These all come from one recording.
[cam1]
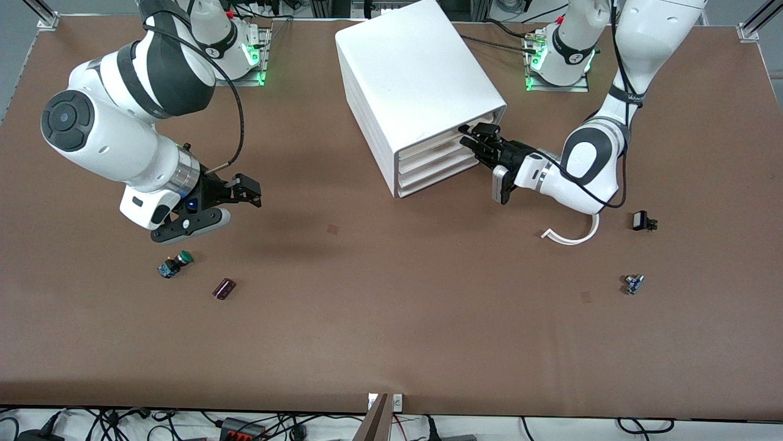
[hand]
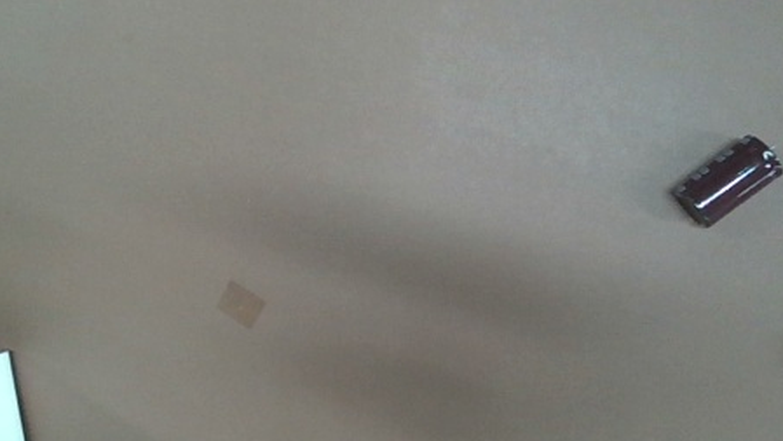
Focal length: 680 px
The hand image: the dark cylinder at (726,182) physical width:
3.1 cm
